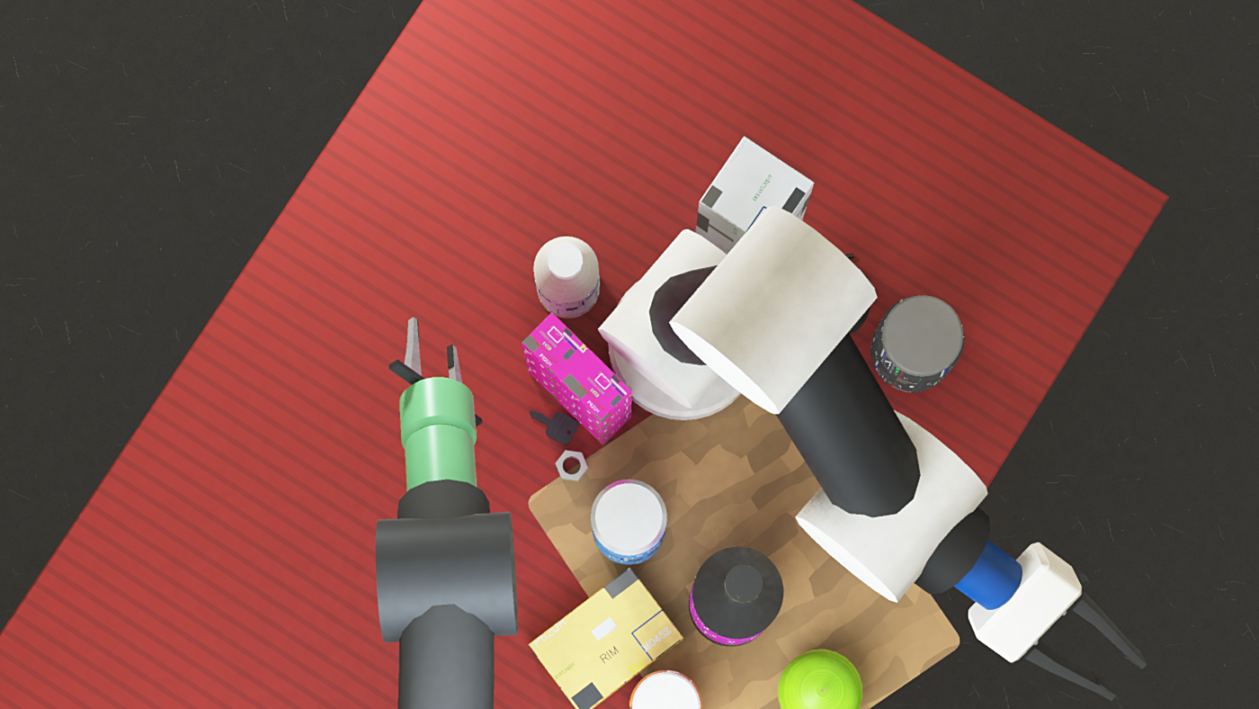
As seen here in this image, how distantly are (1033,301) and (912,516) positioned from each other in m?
0.460

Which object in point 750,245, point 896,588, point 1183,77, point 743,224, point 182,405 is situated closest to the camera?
point 750,245

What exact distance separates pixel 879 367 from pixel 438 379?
0.430 meters

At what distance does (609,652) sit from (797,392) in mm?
503

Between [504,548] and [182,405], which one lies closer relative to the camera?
[504,548]

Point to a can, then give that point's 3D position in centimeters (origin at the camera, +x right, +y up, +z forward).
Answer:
[629, 521], at (0.0, -14.4, 252.5)

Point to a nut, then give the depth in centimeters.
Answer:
[576, 456], 264.1 centimeters

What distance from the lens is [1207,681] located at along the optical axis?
3.441 m

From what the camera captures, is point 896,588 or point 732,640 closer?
point 896,588

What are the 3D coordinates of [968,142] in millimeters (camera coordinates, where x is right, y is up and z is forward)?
(313, 195, 2697)

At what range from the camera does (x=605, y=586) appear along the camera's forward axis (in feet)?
8.508

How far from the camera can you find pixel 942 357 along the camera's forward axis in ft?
8.408

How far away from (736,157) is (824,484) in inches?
14.20

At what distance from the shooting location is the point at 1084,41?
355.0cm

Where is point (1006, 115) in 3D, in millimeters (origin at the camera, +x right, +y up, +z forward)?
(349, 221, 2700)

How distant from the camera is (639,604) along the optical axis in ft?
8.499

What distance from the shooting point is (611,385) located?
247.4 centimetres

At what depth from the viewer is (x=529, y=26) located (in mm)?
2712

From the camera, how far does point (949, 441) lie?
104.64 inches
